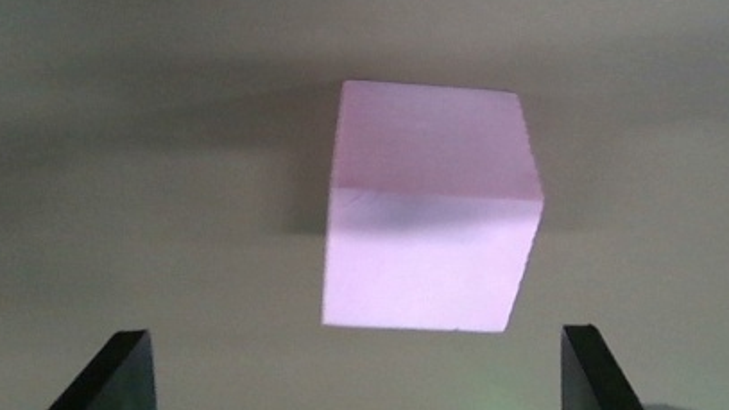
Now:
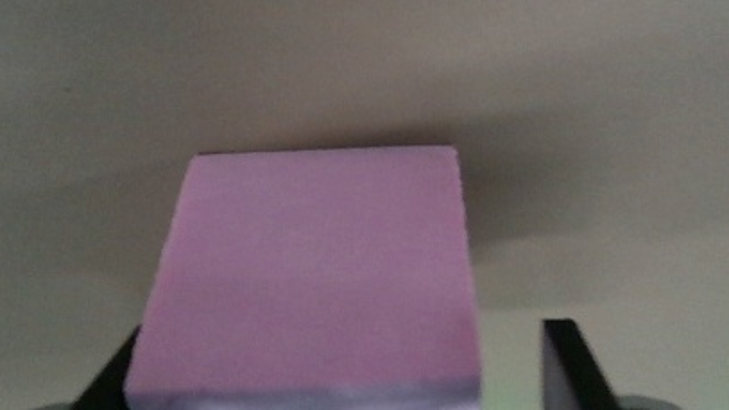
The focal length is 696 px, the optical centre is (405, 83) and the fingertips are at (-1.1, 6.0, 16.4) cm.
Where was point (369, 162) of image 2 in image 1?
[463, 98]
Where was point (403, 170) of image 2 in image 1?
[487, 105]
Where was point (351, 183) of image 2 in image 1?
[454, 106]
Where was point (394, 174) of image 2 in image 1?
[481, 106]
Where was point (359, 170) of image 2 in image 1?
[457, 101]
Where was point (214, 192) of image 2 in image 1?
[359, 102]
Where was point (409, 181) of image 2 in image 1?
[492, 111]
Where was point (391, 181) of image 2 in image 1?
[480, 109]
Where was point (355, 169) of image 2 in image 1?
[454, 100]
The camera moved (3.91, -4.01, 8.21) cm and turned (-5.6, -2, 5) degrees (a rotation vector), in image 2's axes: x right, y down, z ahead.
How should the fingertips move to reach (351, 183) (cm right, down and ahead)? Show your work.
Same point in image 1: (454, 106)
Lens distortion: small
Corrected for the turn = (454, 106) rotated by (5.6, 2, -5) degrees = (477, 32)
Shift in y = 32 − 183 = -151 px
Pixels from centre = 32 − 83 = -51 px
Depth = (focal length × move down − pixels from centre × move ahead) ÷ shift = (696 × (-4.01) − (-51) × 8.21) ÷ (-151) = (-2790.96 − (-418.71)) ÷ (-151) = -2372.25 ÷ (-151) = 15.7 cm
Right of the camera = (x − centre x) × depth ÷ focal length = (351 − 405) × 15.7 ÷ 696 = -1.2 cm
Down from the camera = (y − centre y) × depth ÷ focal length = (183 − 83) × 15.7 ÷ 696 = 2.3 cm
From the fingertips = (right, down, depth) − fingertips = (-1.2, 2.3, 15.7) − (-1.1, 6.0, 16.4) = (-0.1, -3.7, -0.7) cm
Between the fingers? no
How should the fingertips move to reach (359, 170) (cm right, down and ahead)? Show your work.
Same point in image 1: (457, 101)
Lens distortion: small
Corrected for the turn = (457, 101) rotated by (5.6, 2, -5) degrees = (480, 27)
Shift in y = 27 − 170 = -143 px
Pixels from centre = 27 − 83 = -56 px
Depth = (focal length × move down − pixels from centre × move ahead) ÷ shift = (696 × (-4.01) − (-56) × 8.21) ÷ (-143) = (-2790.96 − (-459.76)) ÷ (-143) = -2331.2 ÷ (-143) = 16.3 cm
Right of the camera = (x − centre x) × depth ÷ focal length = (359 − 405) × 16.3 ÷ 696 = -1.1 cm
Down from the camera = (y − centre y) × depth ÷ focal length = (170 − 83) × 16.3 ÷ 696 = 2.0 cm
From the fingertips = (right, down, depth) − fingertips = (-1.1, 2.0, 16.3) − (-1.1, 6.0, 16.4) = (0.0, -4.0, -0.1) cm
Between the fingers? no
